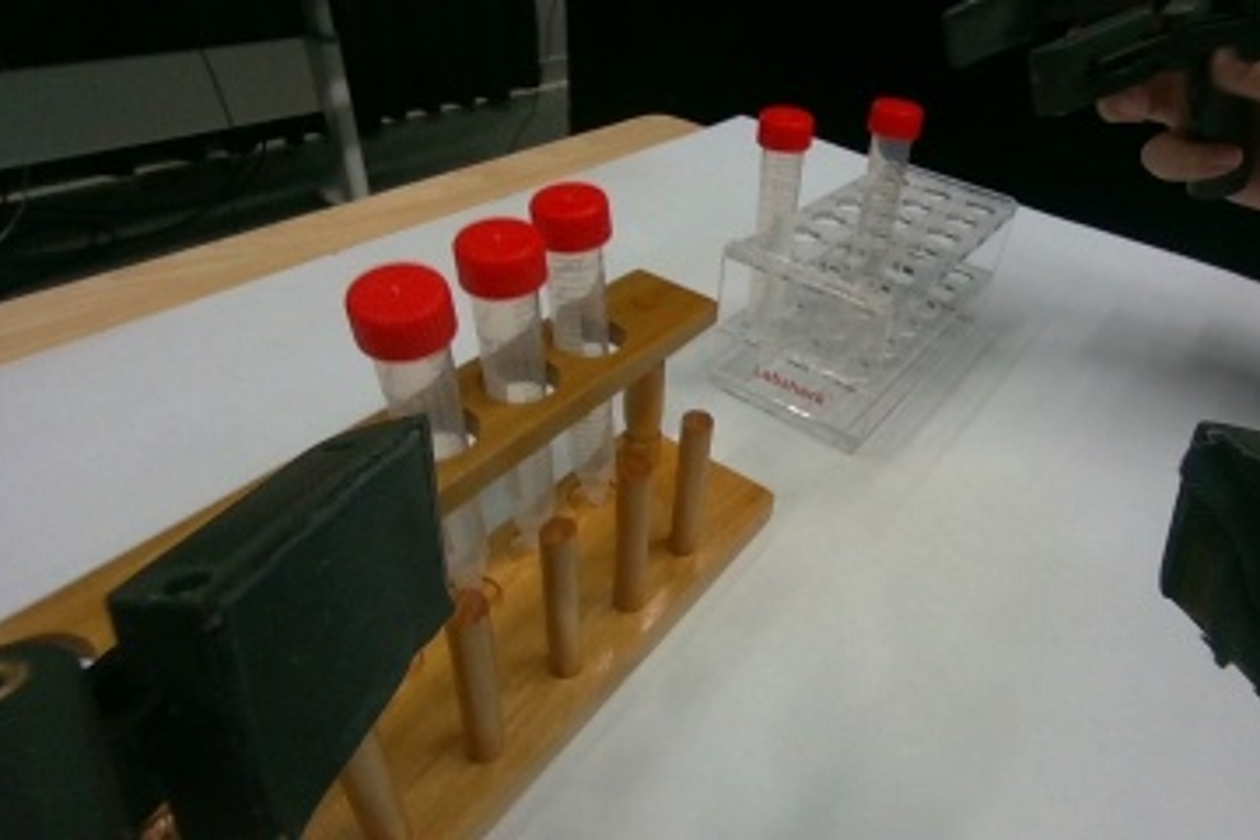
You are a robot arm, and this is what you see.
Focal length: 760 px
> Guess how far the red cap seen at (400,302) is from the lens.
15.3cm
> I'd like to know the width of the red cap seen at (400,302).
1.9cm
